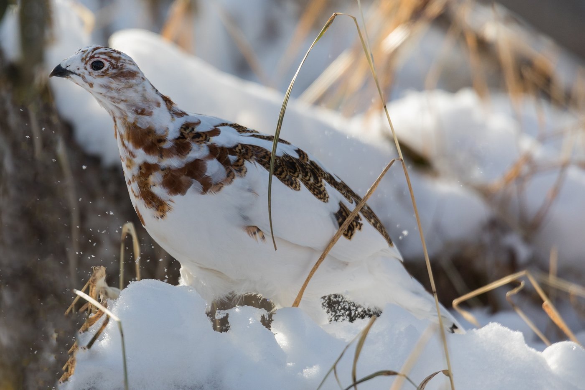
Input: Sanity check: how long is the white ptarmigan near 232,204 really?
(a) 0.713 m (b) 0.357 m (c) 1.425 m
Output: (b)
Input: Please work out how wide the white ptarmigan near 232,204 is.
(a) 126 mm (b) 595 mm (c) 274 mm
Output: (a)
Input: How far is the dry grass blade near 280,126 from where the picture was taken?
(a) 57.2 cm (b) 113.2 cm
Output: (a)
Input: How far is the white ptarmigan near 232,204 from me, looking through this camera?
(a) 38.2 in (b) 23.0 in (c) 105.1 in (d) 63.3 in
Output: (b)
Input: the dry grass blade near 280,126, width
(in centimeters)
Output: 0.4 cm.
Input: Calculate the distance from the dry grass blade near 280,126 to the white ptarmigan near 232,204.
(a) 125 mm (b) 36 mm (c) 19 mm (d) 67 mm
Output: (d)
